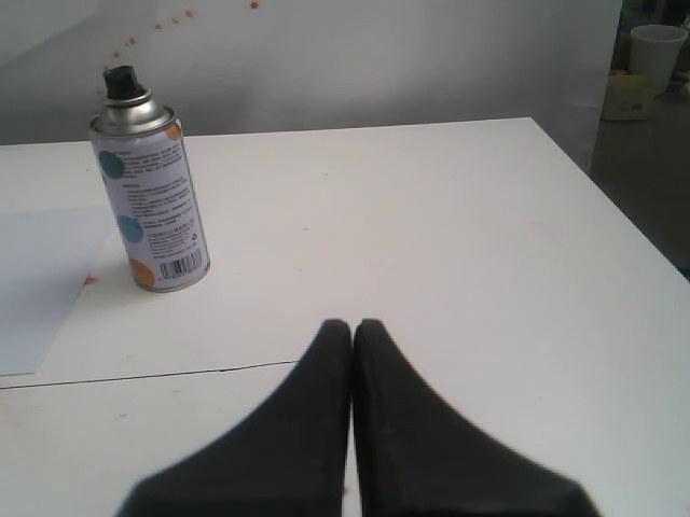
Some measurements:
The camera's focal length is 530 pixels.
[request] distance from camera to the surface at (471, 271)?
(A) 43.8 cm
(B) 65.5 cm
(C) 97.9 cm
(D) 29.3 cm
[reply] A
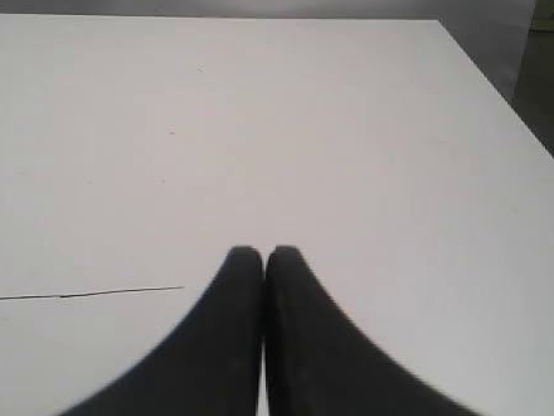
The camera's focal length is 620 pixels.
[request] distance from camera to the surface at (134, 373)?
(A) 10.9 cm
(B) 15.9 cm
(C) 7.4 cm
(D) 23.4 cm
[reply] C
